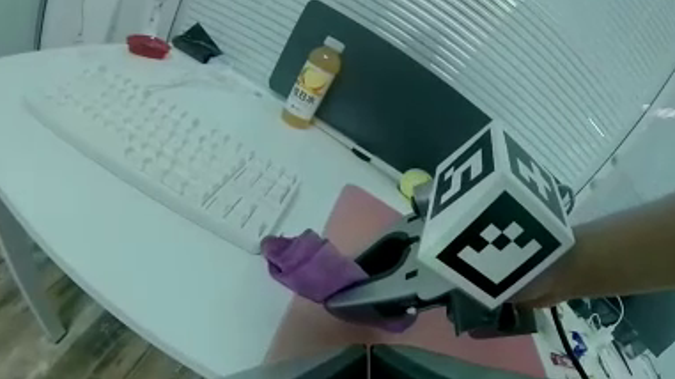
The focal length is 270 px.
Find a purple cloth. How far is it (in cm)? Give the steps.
Location: (305, 262)
Edge pixels: (272, 236), (339, 291)
Apparent size = sqrt((339 - 272)**2 + (291 - 236)**2) = 87 px
Real size ~ 7.6 cm
Distance from the camera = focal length * real size / apparent size = 270 * 7.6 / 87 = 23.6 cm
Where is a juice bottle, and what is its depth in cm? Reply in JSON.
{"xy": [325, 61], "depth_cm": 47.9}
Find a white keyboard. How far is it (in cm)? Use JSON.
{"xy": [144, 130], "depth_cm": 23.9}
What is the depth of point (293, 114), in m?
0.529
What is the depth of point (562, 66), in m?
0.519
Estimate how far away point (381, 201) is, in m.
0.509
